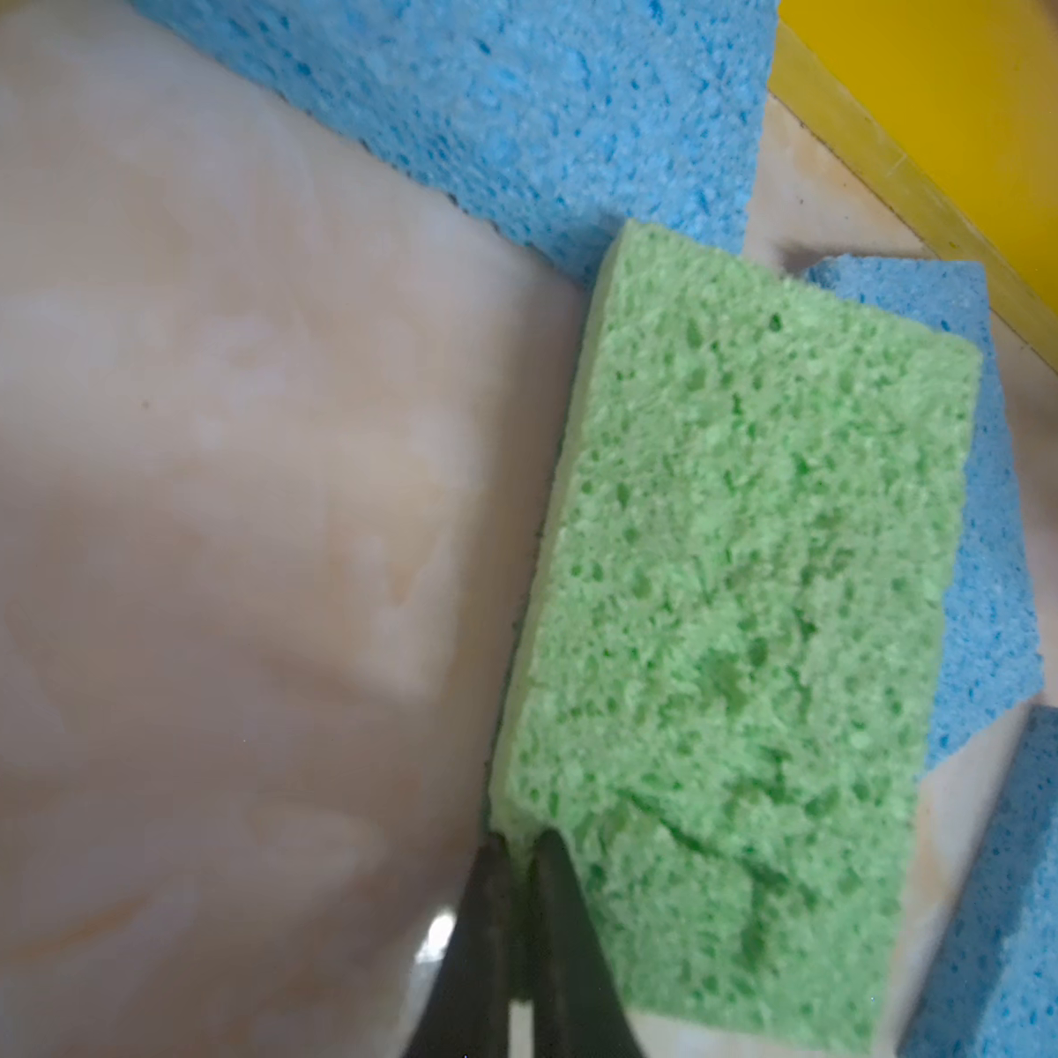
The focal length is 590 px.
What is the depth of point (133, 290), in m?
0.083
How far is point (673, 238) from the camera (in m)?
0.099
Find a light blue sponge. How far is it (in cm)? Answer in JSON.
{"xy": [1024, 994], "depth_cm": 16.4}
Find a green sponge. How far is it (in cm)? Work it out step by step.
Location: (725, 677)
Endpoints: (532, 597), (936, 676)
Span in the image = √((936 − 532)² + (676 − 597)²) = 412 px
Actual span ≈ 7.1 cm
Distance = focal length × actual span ÷ span in the image = 590 × 7.1 ÷ 412 = 10.2 cm
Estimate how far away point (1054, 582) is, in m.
0.216
